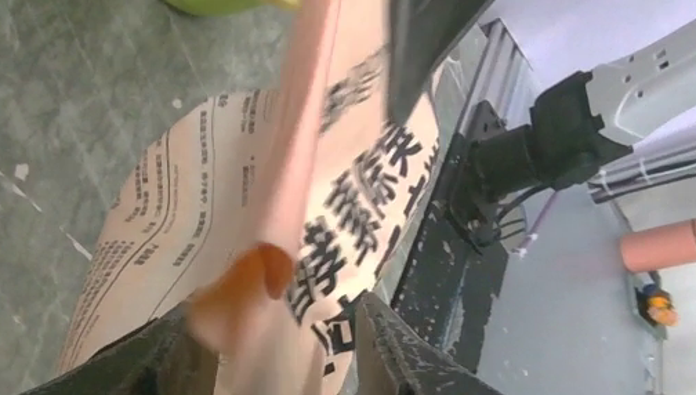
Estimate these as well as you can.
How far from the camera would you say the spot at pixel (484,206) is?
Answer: Around 24.1 inches.
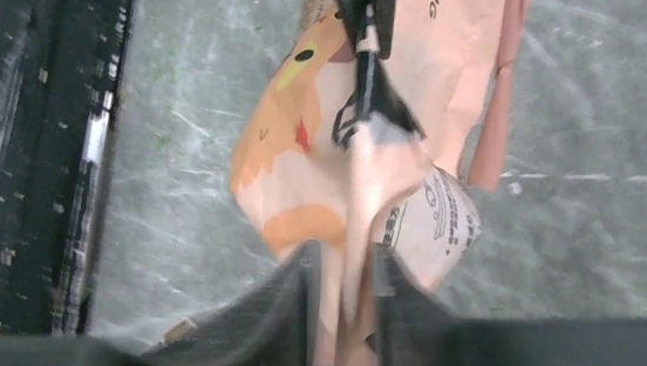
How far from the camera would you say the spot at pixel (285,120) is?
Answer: Around 6.5 inches.
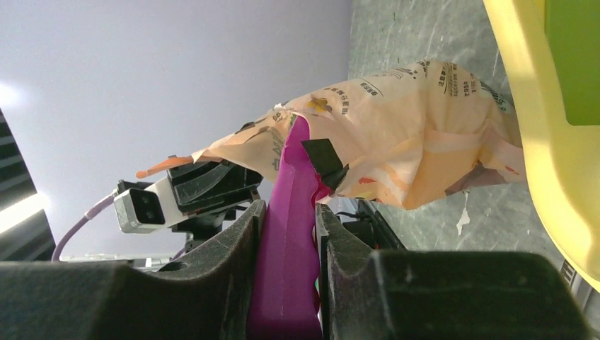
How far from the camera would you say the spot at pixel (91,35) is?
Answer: Around 27.5 inches.
